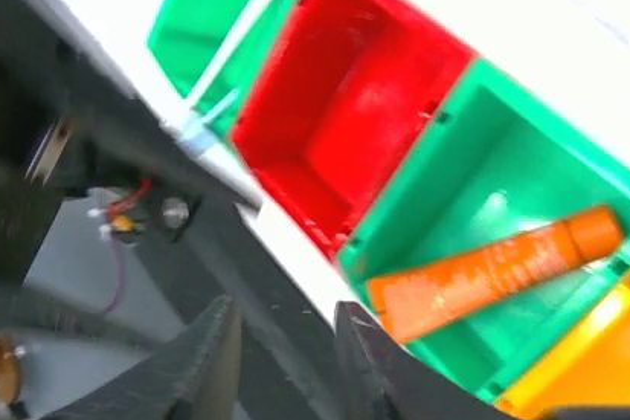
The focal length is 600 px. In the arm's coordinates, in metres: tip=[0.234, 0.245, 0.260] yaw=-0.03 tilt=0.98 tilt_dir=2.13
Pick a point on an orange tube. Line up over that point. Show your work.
Orange tube: at (415, 301)
Going straight down, the gripper lands at: (558, 238)
Offset right in the image ≈ -0.081 m
Offset up in the image ≈ -0.043 m
Image right, in the arm's axes = (cos(yaw), sin(yaw)) = (cos(-0.03), sin(-0.03)) = (1.000, -0.030)
Image up, in the arm's axes = (-sin(yaw), cos(yaw)) = (0.030, 1.000)
Move = offset right · image right + offset up · image up = -0.081 · (1.000, -0.030) + (-0.043) · (0.030, 1.000) = (-0.082, -0.041) m
Goal = tip + move = (0.234, 0.245) + (-0.082, -0.041) = (0.152, 0.204) m
Length of the move = √((-0.082)² + (-0.041)²) = 0.092 m
Lined up already (within 0.02 m)? 0.092 ≥ 0.02, so no
